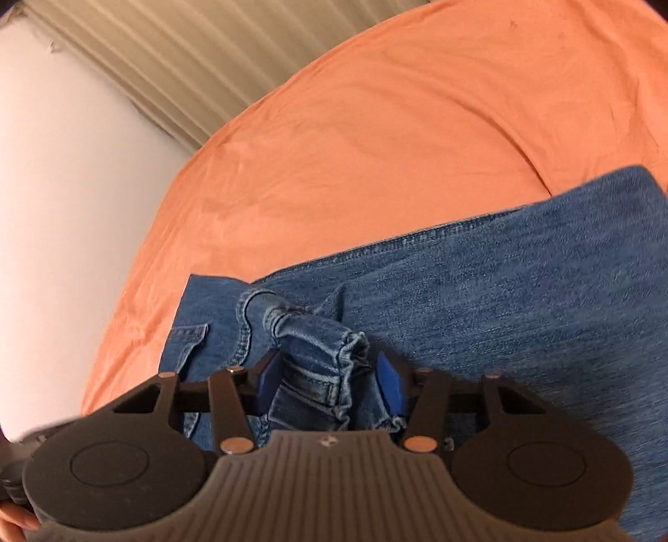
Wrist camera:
### i need the depth for pixel (483, 196)
194 mm.

### Which of pixel (416, 492) and pixel (570, 107) is at the greater distance from the camera?
Pixel (570, 107).

### Depth order question: does the orange sheet at pixel (375, 124) come after pixel (481, 83) going away from the camera?
Yep.

### Range to pixel (135, 58)?
888 mm.

### Order pixel (377, 46) and pixel (517, 87) by distance to the camera: which is closest?
Pixel (517, 87).

### Can you measure the orange sheet at pixel (375, 124) to pixel (570, 107)?
206 mm.

### Length of the straight line joining pixel (416, 492) and pixel (377, 46)?
599 mm.

